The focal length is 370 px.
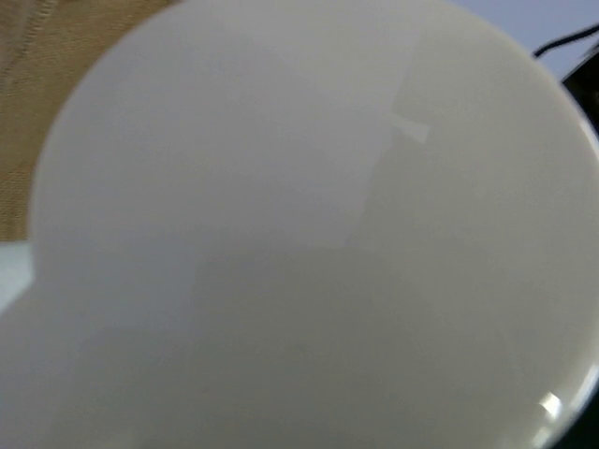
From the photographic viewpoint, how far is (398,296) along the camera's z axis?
4.3cm

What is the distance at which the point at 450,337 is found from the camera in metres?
0.042

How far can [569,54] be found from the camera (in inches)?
18.42

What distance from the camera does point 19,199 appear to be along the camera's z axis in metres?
0.257

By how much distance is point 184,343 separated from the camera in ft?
0.157
